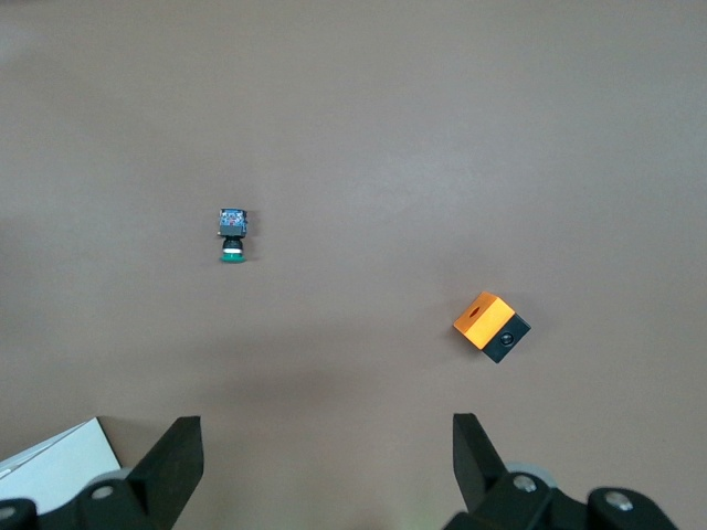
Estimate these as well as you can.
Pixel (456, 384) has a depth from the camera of 67.9 centimeters.
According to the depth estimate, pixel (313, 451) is 68.6 centimeters from the camera.
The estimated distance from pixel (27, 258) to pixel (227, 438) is 42.7 centimeters.
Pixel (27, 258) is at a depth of 66.9 centimeters.
